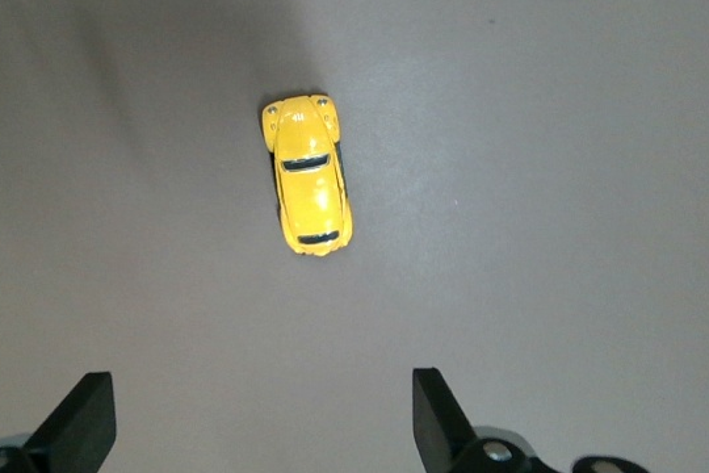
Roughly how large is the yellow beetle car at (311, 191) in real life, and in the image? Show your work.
Real size ≈ 9.9 cm
Endpoints: (296, 98), (322, 254)
Size in the image = √((322 − 296)² + (254 − 98)²) = 158 px
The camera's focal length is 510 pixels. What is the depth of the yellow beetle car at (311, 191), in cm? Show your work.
Depth = focal length × real size / size in the image = 510 × 9.9 / 158 = 32.0 cm
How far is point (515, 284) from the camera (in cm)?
34.8
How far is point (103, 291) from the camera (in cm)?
35.4
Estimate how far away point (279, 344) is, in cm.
36.3
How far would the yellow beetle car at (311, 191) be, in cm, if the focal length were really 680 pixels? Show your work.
Depth = focal length × real size / size in the image = 680 × 9.9 / 158 = 42.6 cm
